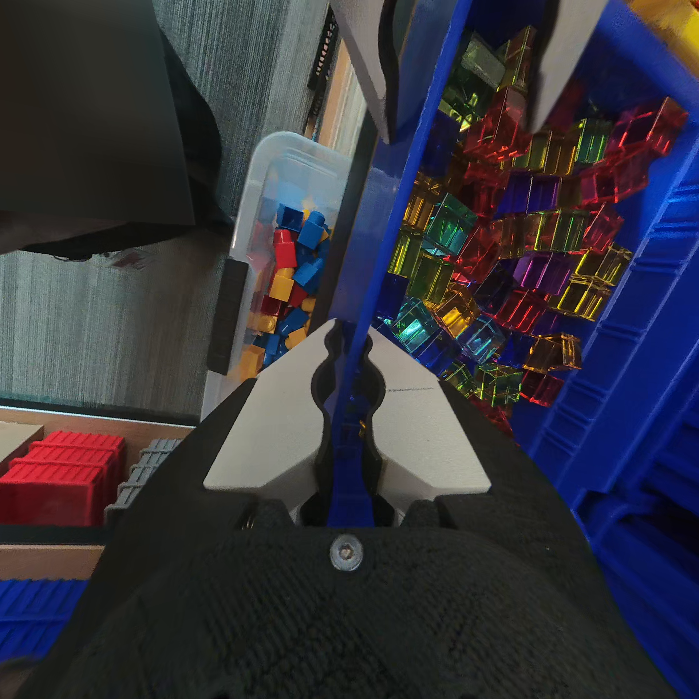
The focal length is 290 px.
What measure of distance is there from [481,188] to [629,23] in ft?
0.29

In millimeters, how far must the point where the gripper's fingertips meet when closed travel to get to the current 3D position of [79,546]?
1069

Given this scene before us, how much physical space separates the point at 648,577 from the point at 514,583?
0.28m

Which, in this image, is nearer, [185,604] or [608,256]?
[185,604]

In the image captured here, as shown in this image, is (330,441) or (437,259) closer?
(330,441)

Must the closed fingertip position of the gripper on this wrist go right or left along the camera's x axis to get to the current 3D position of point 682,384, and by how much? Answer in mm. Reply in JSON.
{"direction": "right", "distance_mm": 230}

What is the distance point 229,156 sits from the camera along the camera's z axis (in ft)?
3.62

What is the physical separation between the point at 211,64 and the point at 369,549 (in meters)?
1.47

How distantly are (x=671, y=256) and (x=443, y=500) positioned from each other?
0.24 metres

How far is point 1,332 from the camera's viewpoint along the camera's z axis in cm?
110.2

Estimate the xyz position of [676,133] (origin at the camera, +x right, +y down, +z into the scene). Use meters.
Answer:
(0.194, -0.128, 0.174)

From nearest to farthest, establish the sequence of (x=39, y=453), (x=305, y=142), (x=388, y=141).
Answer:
(x=388, y=141) → (x=305, y=142) → (x=39, y=453)

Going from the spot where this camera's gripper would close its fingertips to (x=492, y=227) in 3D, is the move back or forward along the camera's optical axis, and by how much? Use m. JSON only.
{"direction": "forward", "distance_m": 0.027}

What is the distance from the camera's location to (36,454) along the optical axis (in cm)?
104.7

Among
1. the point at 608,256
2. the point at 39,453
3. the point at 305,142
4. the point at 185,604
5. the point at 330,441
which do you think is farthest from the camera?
the point at 39,453

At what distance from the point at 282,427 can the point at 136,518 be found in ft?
0.11

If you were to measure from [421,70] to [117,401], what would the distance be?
1.61 m

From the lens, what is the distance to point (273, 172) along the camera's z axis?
315 millimetres

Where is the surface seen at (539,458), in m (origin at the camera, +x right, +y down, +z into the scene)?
(0.155, 0.089, 0.239)

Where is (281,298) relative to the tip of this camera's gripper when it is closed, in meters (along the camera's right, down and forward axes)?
(-0.114, -0.072, 0.339)

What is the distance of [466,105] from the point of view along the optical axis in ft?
0.50

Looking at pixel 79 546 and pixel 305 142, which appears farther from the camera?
pixel 79 546

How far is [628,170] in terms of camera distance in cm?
17.7

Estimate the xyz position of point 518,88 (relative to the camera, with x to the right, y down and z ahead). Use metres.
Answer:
(0.085, -0.131, 0.147)

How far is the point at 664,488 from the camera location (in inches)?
8.21

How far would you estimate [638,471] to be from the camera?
217 millimetres

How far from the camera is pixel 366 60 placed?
107mm
